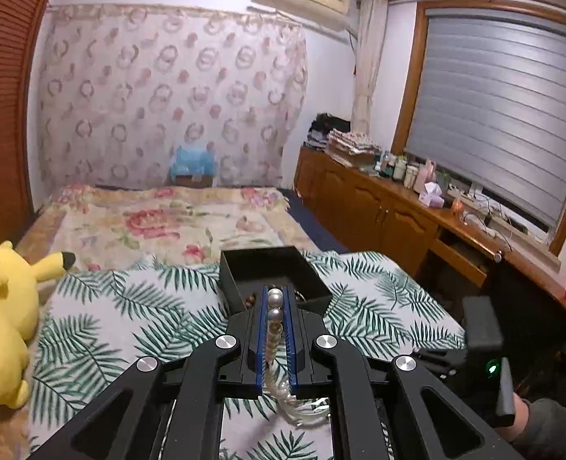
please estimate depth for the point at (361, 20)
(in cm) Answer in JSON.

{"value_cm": 169.3}

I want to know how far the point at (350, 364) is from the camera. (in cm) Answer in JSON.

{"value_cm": 7.1}

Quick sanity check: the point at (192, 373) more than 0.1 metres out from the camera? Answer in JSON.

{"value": false}

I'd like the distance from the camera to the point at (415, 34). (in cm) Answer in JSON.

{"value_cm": 143.2}

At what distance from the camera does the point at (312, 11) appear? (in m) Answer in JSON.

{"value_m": 1.605}

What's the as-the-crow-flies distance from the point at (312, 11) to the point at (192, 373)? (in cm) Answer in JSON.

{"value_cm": 248.9}

